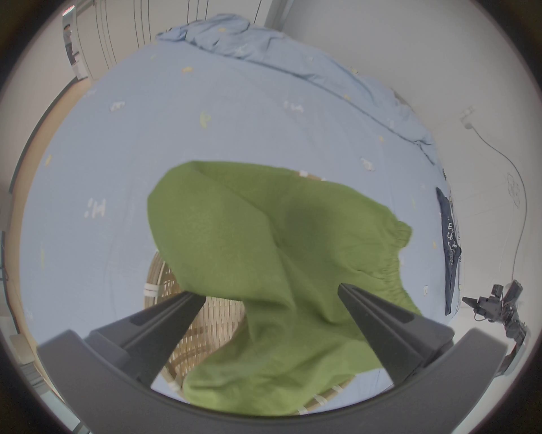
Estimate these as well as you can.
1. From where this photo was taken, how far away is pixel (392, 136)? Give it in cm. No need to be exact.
44 centimetres
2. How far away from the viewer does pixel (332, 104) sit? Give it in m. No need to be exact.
0.34 metres
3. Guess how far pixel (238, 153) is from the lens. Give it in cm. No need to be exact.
22 centimetres
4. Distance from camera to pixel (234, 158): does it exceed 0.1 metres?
Yes
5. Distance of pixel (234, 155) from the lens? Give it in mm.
217 millimetres
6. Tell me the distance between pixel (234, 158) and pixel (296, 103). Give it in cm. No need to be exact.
23 centimetres
